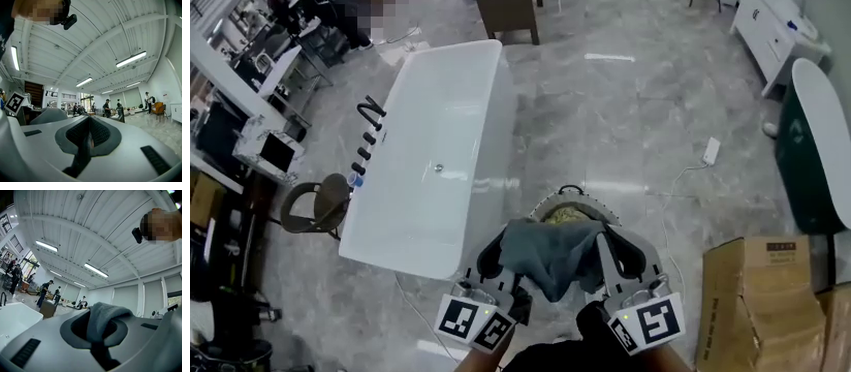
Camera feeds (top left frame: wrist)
[request] Is point (133,118) at a shallower depth than point (133,52)?
[reply] No.
[request] What is the distance between point (80,65) and point (43,76), measured point to point? (Unit: m) Just the number.
[reply] 2.24
[request] When you look at this picture and think about how far things are from the camera, which would you say is nearer, point (112,67) or point (102,84)?
[reply] point (112,67)
[request] camera to point (43,76) distance pls
(Unit: m) Just the number.
[reply] 2.32
